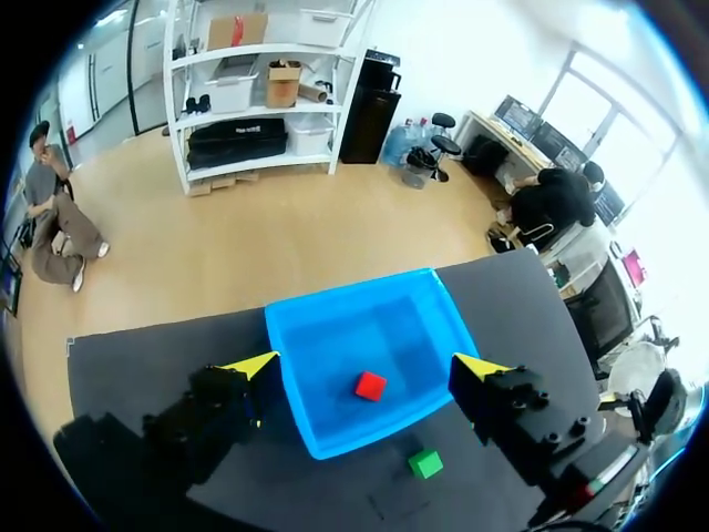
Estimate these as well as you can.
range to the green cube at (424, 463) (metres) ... 0.206
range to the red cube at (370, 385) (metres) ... 0.246
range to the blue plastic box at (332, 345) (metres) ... 0.290
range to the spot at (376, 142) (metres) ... 1.675
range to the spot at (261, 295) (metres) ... 1.039
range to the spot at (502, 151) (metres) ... 2.105
